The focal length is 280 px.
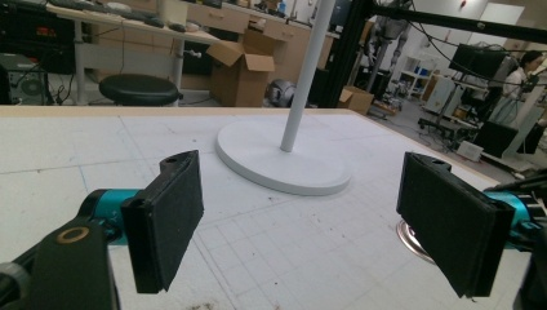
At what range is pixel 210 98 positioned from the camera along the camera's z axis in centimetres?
268.1

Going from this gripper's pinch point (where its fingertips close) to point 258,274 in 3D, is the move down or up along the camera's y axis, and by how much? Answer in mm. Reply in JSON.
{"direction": "down", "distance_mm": 89}

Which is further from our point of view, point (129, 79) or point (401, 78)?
point (401, 78)

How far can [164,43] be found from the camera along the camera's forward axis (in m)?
2.118

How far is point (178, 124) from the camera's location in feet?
1.451

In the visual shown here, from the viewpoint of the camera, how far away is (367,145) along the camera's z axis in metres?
0.575

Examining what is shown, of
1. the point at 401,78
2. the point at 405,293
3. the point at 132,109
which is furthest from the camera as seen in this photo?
the point at 401,78

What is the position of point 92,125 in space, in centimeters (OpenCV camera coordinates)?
(-24.3, -3.9, 37.3)

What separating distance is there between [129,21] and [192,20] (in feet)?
3.616

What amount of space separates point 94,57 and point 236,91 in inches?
39.92

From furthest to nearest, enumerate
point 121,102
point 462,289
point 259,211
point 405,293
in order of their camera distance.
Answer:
point 121,102 → point 259,211 → point 405,293 → point 462,289

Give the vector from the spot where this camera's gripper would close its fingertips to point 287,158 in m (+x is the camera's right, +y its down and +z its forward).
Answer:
(0.010, -0.003, 0.290)

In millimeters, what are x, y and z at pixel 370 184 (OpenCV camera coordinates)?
(146, 44, 421)

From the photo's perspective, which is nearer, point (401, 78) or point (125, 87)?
point (125, 87)

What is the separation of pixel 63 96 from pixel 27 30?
0.729 m

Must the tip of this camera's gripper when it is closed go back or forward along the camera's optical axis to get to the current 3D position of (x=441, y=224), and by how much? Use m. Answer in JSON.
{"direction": "back", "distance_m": 0.035}

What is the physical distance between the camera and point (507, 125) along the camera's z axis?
9.930ft

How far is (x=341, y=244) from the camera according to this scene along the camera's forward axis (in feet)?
0.924

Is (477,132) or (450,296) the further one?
(477,132)

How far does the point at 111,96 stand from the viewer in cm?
110.7

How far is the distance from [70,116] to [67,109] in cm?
2.9

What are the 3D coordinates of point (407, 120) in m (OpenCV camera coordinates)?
(1.703, -0.437, 3.567)

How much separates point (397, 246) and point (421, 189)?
246 millimetres

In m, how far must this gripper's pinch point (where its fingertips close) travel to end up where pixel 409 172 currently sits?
0.041

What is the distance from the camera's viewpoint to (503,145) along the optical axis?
118.90 inches

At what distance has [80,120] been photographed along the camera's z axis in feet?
1.246

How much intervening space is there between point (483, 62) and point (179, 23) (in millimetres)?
3416
